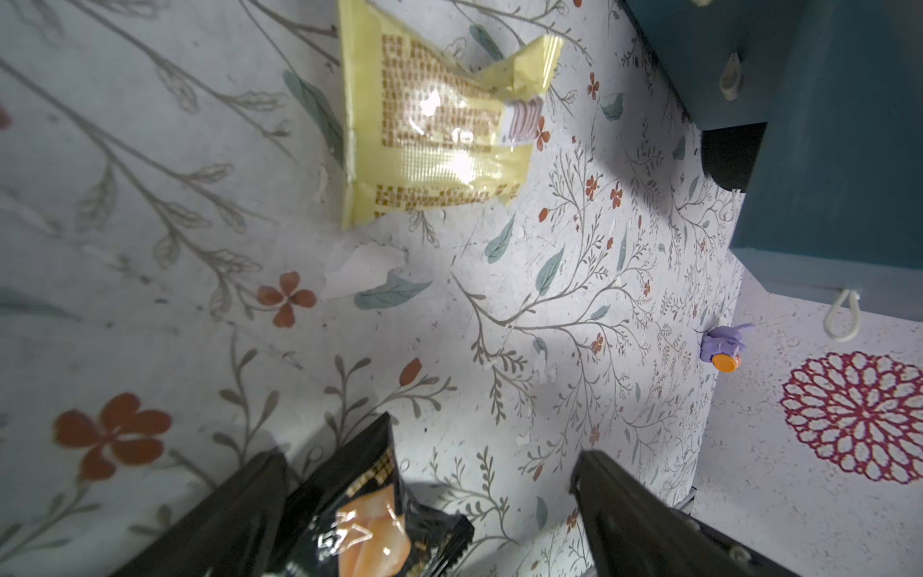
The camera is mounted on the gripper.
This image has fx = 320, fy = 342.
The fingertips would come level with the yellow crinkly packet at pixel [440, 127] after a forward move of 4 centimetres.
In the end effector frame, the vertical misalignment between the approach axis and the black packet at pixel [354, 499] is 1 centimetre down.
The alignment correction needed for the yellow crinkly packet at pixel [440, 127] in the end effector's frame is 0 centimetres right and 8 centimetres up.
